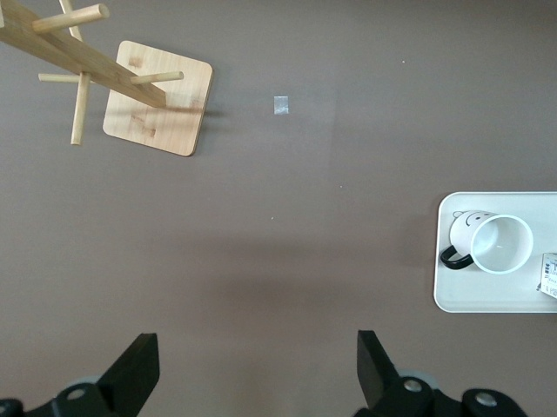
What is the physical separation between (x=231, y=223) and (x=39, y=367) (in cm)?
47.4

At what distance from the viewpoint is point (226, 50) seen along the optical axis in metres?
0.562

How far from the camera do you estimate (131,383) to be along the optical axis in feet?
0.405

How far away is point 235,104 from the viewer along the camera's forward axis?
57.4 cm

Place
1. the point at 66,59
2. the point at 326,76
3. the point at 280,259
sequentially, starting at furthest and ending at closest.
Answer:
1. the point at 280,259
2. the point at 326,76
3. the point at 66,59

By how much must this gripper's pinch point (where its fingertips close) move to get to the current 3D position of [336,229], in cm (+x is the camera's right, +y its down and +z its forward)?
(10.8, -3.1, 43.5)

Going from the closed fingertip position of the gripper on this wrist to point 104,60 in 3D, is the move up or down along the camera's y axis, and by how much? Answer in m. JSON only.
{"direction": "up", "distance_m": 0.229}

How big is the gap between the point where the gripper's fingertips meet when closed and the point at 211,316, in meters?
0.496

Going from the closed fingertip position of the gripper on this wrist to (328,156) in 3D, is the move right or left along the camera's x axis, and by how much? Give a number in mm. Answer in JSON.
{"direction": "right", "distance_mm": 92}

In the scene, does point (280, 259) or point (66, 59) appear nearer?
point (66, 59)

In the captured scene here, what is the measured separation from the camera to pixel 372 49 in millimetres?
556

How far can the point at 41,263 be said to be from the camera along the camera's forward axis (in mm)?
621

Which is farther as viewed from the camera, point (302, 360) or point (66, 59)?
point (302, 360)

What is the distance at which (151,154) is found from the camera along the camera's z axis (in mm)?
589

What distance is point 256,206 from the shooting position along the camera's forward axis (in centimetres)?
59.7

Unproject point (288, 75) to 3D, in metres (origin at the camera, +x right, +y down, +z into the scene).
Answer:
(0.012, -0.231, 0.565)

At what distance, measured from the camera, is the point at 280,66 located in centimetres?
56.3

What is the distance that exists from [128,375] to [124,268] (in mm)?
552

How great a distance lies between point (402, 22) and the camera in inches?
21.60

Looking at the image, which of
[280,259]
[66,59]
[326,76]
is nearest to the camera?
[66,59]

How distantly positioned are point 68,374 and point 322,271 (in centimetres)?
53.3

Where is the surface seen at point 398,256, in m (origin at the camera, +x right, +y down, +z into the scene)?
(0.209, 0.080, 0.604)

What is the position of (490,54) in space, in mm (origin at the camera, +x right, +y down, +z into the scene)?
(346, -262, 552)

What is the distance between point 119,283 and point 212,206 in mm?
230

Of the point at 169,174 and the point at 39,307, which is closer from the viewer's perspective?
the point at 169,174

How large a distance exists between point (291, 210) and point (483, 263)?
32.5cm

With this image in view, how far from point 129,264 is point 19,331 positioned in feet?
0.849
